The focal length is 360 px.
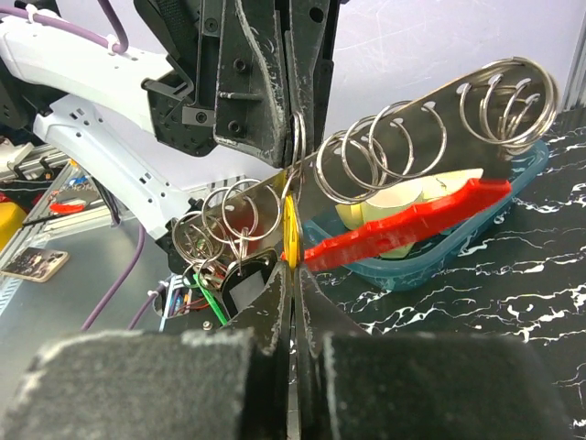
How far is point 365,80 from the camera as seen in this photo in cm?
70.1

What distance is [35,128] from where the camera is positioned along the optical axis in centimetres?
40.0

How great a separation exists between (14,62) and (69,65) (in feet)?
0.243

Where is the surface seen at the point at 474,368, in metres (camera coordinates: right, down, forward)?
(0.016, 0.013, 0.032)

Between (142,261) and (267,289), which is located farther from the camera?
(142,261)

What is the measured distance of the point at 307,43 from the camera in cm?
14.8

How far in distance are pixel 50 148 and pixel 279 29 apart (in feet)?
4.460

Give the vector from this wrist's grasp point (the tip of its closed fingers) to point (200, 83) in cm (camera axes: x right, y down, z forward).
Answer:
(-5.0, -9.4, 4.2)

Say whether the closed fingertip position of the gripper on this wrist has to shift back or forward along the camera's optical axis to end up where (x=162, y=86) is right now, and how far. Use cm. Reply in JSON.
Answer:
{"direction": "forward", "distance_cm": 14.4}

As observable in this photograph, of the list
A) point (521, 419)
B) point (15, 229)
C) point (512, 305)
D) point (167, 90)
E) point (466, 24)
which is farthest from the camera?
point (15, 229)

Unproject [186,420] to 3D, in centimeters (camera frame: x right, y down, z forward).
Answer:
(-1.0, 1.9, 3.4)

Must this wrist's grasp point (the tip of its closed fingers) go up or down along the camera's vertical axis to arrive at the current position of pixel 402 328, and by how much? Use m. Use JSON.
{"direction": "down", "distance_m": 0.113}

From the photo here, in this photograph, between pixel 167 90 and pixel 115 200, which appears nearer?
pixel 167 90

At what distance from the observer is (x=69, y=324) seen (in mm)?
593

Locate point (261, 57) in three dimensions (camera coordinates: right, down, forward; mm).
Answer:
(-14, -65, 140)

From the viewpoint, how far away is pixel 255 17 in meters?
0.150

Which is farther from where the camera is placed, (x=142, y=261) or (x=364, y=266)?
(x=142, y=261)

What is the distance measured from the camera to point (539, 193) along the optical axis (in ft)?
1.858

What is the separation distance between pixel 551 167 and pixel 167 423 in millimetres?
737

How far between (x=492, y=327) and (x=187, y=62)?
0.427 metres

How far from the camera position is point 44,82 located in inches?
14.34

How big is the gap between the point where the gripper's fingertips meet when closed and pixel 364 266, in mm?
300

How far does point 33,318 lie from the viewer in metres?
0.624

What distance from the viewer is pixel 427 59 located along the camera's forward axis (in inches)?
26.94

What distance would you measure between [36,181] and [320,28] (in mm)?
1361

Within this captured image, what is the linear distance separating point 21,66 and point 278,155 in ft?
1.259

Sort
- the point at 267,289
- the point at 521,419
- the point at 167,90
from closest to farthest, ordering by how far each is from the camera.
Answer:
the point at 521,419
the point at 267,289
the point at 167,90
